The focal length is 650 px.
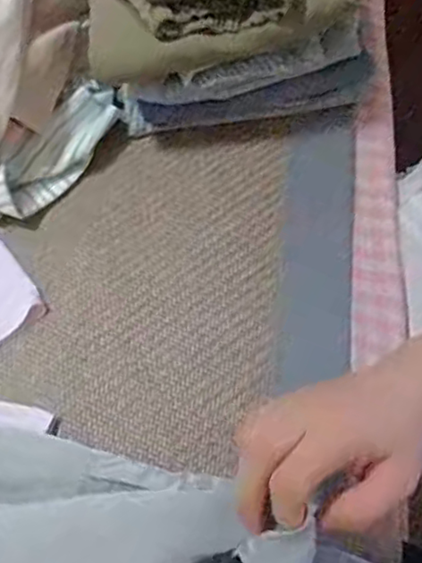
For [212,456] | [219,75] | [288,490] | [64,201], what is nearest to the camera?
[288,490]

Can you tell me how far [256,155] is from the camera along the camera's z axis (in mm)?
567

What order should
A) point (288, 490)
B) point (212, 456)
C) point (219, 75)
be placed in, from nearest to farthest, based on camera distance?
point (288, 490), point (212, 456), point (219, 75)

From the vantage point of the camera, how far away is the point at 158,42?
490mm

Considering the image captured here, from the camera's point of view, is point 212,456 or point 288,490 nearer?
point 288,490

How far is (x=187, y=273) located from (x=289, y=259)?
0.277ft

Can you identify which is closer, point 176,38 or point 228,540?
point 228,540

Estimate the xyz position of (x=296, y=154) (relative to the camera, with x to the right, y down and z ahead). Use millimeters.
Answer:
(76, -113, 564)

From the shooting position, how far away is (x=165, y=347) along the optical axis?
511mm

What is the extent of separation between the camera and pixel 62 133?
569 mm

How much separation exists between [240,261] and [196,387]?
0.353 feet

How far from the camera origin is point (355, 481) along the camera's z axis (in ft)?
1.140

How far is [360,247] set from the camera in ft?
1.790

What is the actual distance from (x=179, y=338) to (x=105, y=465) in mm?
110

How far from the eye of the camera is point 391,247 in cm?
54.4

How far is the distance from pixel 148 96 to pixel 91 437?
0.889 ft

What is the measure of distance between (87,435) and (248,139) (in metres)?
0.283

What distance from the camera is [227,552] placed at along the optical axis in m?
0.348

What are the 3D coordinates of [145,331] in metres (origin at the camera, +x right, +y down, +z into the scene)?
(-0.052, 0.038, 0.518)

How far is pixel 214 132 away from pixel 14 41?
189 millimetres

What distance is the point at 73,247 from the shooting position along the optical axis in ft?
1.803

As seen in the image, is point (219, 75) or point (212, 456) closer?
point (212, 456)

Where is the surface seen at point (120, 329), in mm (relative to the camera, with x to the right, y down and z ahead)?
(-72, 37, 520)
